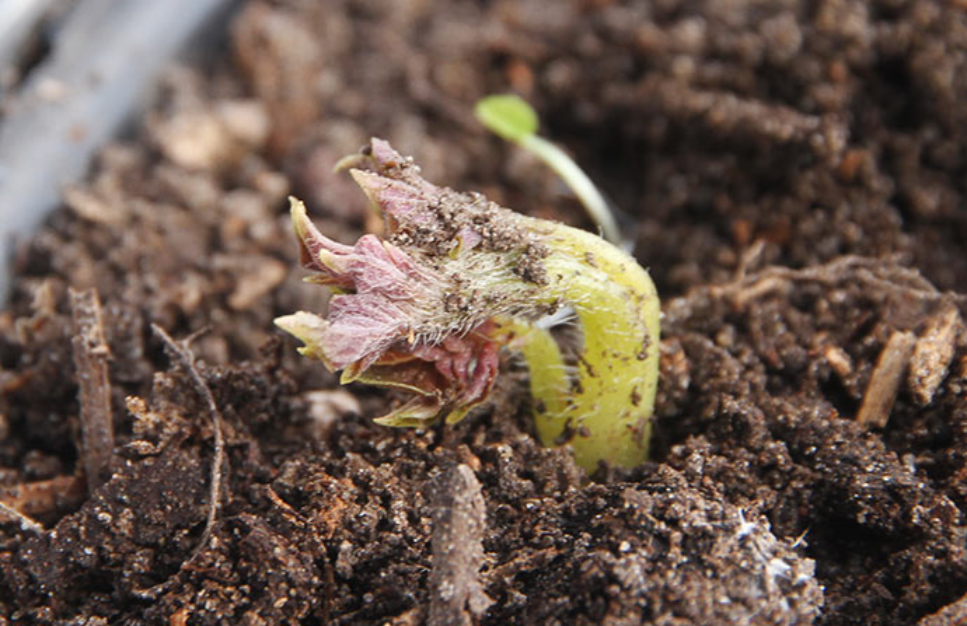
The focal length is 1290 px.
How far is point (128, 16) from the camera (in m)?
0.131
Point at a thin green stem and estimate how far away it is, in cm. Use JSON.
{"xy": [575, 184], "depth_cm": 12.6}
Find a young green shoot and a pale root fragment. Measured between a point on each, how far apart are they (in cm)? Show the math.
Young green shoot: at (484, 313), depth ≈ 9.4 cm
Pale root fragment: at (934, 353), depth ≈ 10.2 cm
Gap in the image plane ≈ 3.6 cm
Depth gap = 10.2 - 9.4 = 0.8 cm
Distance = sqrt(gap in the image plane^2 + depth gap^2) = sqrt(3.6^2 + 0.8^2) = 3.7 cm
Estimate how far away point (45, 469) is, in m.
0.106
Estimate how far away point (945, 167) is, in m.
0.122
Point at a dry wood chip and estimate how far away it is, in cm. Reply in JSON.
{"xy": [93, 385], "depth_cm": 10.5}
